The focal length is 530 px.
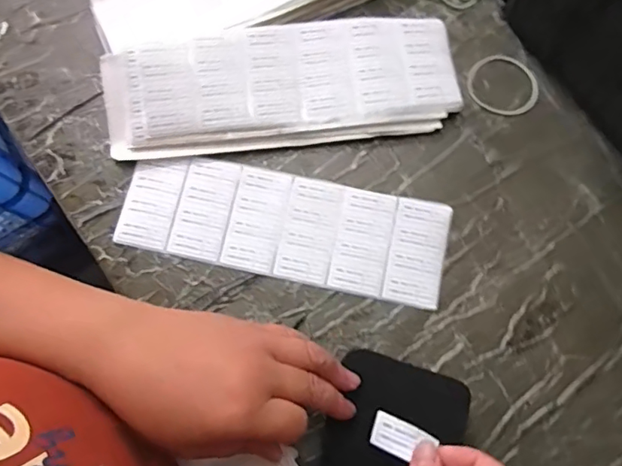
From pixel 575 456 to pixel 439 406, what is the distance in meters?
0.111

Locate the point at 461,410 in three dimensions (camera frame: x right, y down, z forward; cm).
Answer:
(10.1, 11.9, 35.9)

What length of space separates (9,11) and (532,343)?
51.3 cm

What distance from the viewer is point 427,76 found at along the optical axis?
1.419ft

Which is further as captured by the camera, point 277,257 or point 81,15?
point 81,15

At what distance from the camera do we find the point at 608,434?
384mm

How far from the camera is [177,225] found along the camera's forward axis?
41.5 cm

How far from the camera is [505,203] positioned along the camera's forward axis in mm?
426

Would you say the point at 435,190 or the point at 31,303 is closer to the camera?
the point at 31,303

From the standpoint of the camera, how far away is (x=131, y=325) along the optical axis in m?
0.303

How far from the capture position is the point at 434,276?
41.0cm

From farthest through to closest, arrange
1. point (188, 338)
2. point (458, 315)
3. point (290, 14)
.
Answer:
point (290, 14) > point (458, 315) > point (188, 338)

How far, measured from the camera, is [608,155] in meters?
0.434

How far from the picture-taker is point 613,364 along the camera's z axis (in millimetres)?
395

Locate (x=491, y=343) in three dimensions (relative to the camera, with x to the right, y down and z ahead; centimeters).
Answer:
(13.4, 8.3, 40.0)

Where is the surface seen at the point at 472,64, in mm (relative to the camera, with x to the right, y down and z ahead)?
(137, -144, 454)

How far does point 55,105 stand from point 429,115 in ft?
1.019

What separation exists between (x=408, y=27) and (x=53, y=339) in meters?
0.358

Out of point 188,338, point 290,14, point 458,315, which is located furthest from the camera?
point 290,14

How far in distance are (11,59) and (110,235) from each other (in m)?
0.183

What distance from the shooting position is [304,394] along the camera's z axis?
12.45 inches

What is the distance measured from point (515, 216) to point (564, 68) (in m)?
0.124

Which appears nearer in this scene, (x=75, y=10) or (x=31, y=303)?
(x=31, y=303)
